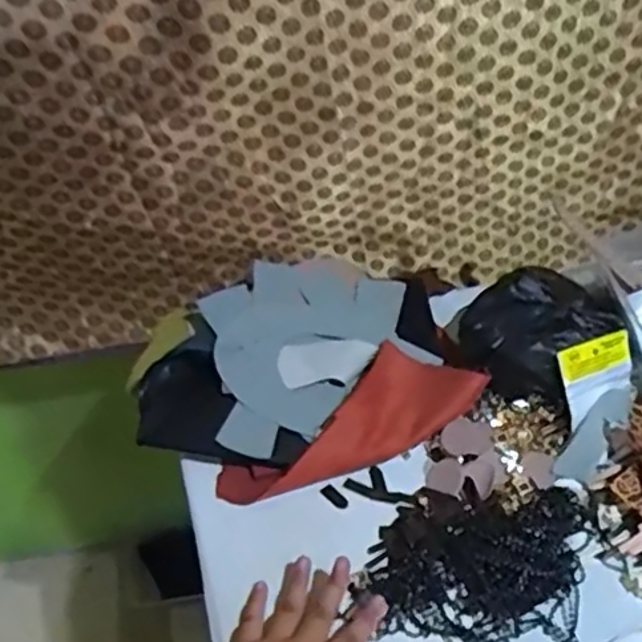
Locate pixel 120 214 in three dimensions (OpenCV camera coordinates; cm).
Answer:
(-18.7, -9.3, 73.5)

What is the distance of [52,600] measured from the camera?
56.41 inches

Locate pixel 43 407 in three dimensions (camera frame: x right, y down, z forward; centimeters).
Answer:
(-38.1, 12.6, 103.9)

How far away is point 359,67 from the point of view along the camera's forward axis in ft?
2.163

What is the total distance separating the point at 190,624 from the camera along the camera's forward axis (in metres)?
1.298

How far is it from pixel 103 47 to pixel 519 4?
1.073ft

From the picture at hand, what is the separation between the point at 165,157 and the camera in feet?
2.270

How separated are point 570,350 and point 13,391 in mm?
721

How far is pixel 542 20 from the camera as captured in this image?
2.154 ft

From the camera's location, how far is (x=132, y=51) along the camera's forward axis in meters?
0.598

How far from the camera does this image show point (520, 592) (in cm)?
60.2

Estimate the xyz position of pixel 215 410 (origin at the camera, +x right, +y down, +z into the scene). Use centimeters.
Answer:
(-9.6, 8.7, 69.4)

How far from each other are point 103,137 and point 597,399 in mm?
488

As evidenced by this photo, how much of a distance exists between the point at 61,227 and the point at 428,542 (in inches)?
17.63

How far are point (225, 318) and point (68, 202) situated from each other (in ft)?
0.567

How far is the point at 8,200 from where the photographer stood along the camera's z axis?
68.6 centimetres

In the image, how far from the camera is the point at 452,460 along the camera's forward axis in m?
0.681

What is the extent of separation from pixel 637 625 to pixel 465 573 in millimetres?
158
